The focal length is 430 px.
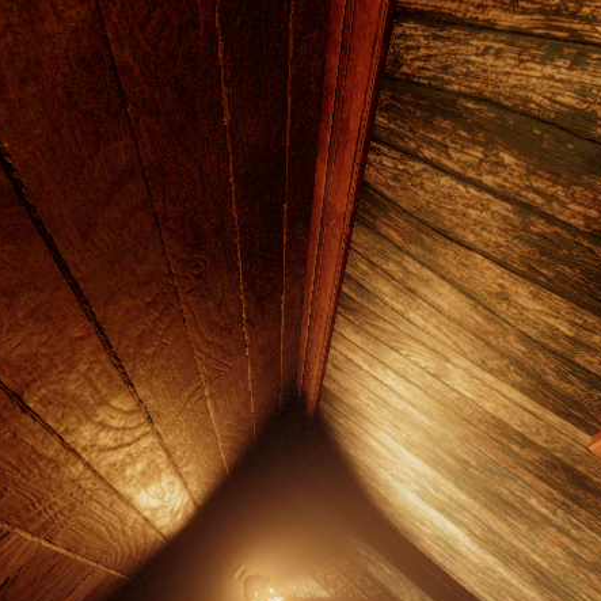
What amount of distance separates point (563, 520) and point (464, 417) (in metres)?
0.82

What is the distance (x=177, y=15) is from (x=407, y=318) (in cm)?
173

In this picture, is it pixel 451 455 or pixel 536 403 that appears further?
pixel 451 455

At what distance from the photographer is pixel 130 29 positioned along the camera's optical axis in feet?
3.33

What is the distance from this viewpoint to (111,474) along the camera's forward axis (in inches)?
79.2

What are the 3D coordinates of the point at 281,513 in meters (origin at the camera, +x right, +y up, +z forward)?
(-0.20, -2.24, 4.47)

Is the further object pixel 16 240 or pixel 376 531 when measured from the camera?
pixel 376 531

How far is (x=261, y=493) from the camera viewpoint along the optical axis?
4533mm

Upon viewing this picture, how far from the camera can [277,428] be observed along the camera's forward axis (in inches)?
154

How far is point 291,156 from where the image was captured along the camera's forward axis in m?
1.80

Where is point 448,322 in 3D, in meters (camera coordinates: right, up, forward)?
(0.73, -0.11, 2.17)

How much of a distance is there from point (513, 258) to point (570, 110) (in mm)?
571

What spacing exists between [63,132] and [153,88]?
0.27m

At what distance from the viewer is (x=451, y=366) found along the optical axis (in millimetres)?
2356

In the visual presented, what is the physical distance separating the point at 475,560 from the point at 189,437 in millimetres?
2786

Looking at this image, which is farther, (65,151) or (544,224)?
(544,224)

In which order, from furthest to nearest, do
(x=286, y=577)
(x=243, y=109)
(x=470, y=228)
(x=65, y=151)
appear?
(x=286, y=577)
(x=470, y=228)
(x=243, y=109)
(x=65, y=151)

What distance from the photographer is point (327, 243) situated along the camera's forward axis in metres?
2.33

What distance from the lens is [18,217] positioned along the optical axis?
1.03 meters

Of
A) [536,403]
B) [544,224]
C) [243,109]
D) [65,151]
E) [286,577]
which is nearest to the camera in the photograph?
[65,151]

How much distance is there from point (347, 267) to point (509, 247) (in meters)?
0.90

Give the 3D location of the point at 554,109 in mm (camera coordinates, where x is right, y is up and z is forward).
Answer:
(765, 575, 1349)

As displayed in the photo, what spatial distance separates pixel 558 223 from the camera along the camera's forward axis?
1.54m
